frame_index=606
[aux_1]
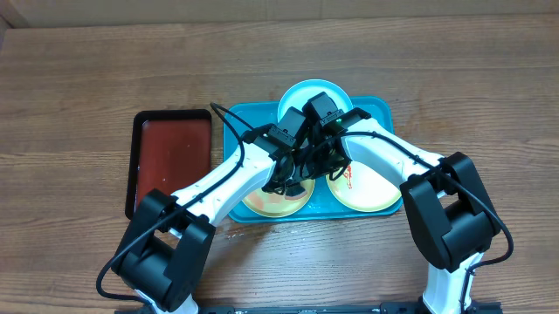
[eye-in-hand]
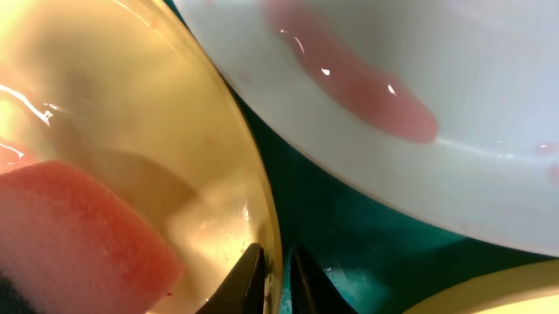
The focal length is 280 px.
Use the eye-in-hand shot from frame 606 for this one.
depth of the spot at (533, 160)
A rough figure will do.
67mm

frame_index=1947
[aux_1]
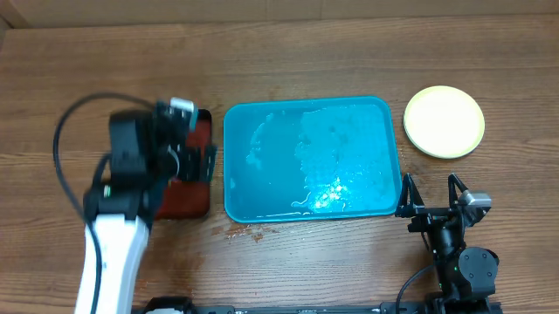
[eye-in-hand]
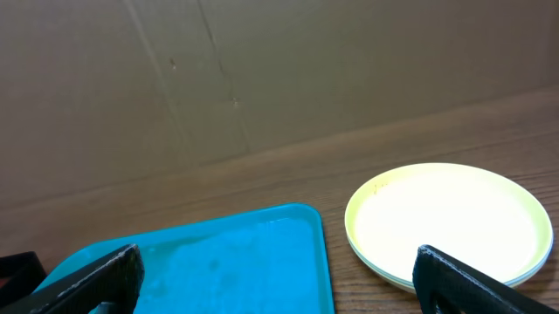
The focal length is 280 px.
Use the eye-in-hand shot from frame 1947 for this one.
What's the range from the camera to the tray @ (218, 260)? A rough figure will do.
362mm

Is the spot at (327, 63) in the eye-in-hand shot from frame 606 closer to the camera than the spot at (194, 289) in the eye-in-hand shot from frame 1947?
yes

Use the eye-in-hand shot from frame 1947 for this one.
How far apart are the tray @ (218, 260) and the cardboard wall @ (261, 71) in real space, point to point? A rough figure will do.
377mm

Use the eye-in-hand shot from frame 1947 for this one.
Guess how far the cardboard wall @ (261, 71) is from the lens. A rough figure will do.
576mm

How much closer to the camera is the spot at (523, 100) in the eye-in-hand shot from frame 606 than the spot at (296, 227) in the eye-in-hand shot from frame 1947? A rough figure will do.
312mm

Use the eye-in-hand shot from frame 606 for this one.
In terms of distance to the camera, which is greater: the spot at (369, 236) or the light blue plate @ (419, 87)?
the spot at (369, 236)

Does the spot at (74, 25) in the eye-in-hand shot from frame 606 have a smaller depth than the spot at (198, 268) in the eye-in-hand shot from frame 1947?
yes

